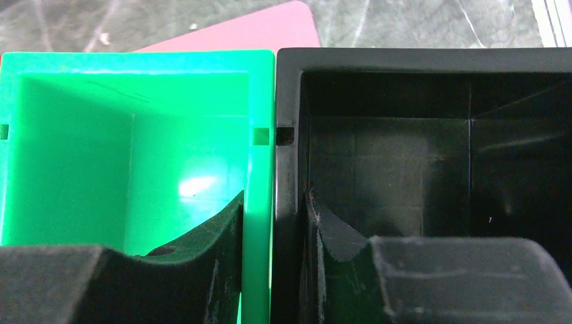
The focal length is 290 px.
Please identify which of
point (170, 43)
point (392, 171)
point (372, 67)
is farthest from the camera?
point (170, 43)

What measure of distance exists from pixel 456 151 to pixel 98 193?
21.7 centimetres

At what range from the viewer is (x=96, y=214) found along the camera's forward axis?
0.17 m

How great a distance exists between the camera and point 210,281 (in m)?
0.07

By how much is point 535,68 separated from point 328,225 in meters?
0.10

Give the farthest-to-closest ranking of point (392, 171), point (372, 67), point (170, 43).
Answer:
point (170, 43) > point (392, 171) > point (372, 67)

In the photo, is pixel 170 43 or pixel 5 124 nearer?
pixel 5 124

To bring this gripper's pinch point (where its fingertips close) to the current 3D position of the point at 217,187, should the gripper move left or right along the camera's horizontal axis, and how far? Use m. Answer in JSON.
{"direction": "left", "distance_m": 0.042}

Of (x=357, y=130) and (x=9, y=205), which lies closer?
(x=9, y=205)

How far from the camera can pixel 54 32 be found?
0.24 meters

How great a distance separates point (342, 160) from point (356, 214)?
35 mm

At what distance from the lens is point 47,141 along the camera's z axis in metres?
0.14

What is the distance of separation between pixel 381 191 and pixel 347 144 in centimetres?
3.6

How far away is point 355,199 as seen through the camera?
184 millimetres

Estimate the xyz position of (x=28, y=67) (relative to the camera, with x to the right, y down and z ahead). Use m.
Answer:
(-0.111, -0.039, 0.123)

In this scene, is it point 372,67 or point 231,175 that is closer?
point 372,67

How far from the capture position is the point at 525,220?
0.442ft

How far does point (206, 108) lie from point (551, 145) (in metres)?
0.17

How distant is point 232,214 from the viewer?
0.340 feet

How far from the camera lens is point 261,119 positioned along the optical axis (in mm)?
112

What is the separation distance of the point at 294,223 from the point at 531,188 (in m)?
0.11

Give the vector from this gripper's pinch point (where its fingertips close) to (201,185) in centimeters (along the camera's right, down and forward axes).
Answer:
(-5.3, -0.3, 4.1)

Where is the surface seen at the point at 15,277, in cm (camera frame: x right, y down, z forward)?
(-2.9, 1.2, 3.1)

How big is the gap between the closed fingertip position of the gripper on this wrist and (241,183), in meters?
0.05

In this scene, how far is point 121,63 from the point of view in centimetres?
12.0

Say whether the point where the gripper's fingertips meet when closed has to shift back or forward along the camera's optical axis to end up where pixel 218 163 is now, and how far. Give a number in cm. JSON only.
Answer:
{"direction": "forward", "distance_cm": 4.0}

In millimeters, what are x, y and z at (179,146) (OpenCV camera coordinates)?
(-74, -9, 192)
